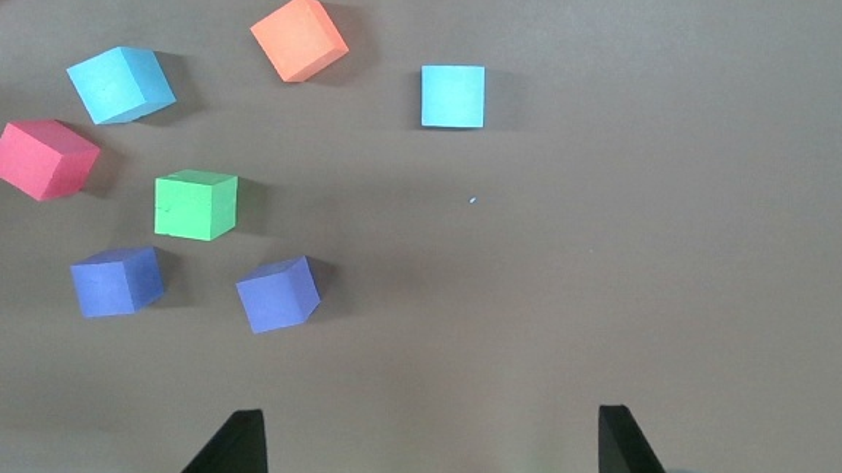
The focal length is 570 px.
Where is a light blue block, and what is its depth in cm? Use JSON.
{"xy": [121, 83], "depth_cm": 55.9}
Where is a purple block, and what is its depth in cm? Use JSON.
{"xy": [280, 297], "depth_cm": 59.6}
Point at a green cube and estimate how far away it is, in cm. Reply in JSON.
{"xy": [196, 202], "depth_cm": 57.9}
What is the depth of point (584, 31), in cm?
58.8
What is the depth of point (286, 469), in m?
0.717
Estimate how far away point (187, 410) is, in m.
0.703
